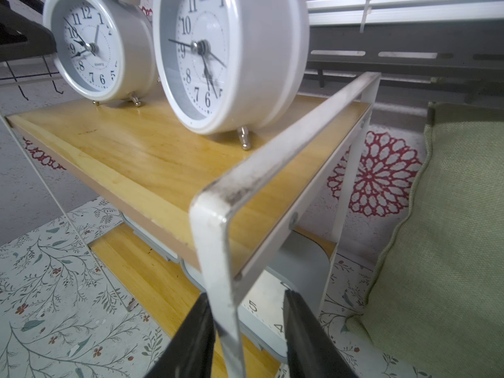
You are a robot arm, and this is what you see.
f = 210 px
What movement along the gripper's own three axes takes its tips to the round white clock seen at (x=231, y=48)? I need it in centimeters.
0.8 cm left; 9.6 cm up; 3.8 cm forward.
